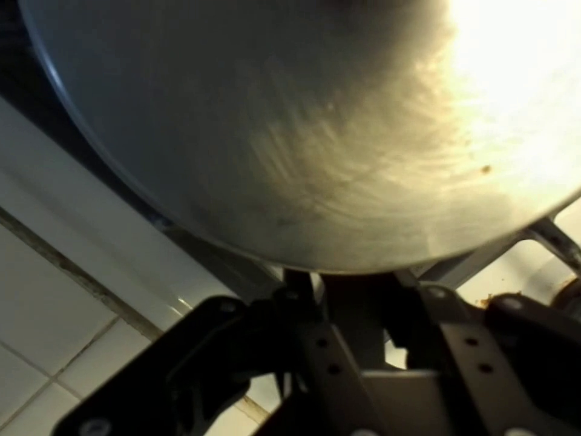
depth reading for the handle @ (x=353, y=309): 15 centimetres
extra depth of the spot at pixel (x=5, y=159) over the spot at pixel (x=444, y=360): 9 centimetres
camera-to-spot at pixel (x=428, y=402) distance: 9 centimetres
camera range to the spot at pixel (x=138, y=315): 23 centimetres
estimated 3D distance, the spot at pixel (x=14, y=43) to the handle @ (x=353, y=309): 15 centimetres
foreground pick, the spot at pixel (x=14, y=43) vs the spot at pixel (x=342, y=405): the spot at pixel (x=342, y=405)
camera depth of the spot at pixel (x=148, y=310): 23 centimetres
